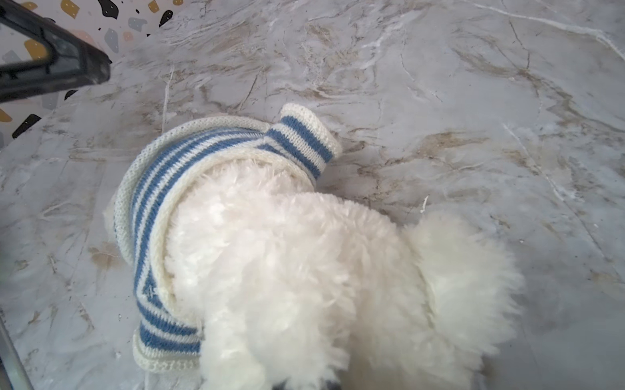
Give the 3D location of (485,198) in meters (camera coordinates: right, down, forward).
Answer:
(0.147, 0.003, 0.235)

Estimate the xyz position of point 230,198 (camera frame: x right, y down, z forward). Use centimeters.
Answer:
(-4.2, 0.2, 13.7)

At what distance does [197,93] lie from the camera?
40.8cm

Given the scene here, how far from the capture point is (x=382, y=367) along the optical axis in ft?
0.302

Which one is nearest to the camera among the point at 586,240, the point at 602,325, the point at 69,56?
the point at 69,56

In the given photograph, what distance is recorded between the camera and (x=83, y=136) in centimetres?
40.6

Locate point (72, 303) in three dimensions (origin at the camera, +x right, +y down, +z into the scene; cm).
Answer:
(-23.5, 10.0, 25.4)

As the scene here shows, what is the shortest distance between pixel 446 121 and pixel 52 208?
47.8 centimetres

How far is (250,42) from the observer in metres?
0.459

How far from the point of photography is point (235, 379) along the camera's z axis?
9.1 cm

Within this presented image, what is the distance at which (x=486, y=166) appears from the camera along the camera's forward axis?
0.824 ft

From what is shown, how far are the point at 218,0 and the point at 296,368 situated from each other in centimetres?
68.9

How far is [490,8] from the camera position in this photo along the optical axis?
381mm

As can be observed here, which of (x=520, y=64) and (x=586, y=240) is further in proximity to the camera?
(x=520, y=64)

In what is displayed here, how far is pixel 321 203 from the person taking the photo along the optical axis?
122mm

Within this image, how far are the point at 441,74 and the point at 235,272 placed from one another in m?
0.330

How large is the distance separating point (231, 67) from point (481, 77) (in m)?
0.342

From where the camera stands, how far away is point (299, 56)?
0.408 meters

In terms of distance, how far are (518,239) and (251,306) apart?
0.216m

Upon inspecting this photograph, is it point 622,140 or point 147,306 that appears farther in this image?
point 622,140

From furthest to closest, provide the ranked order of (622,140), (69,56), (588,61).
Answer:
(588,61)
(622,140)
(69,56)

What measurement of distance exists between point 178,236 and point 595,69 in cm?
41.3

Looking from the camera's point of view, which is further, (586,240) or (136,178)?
(586,240)
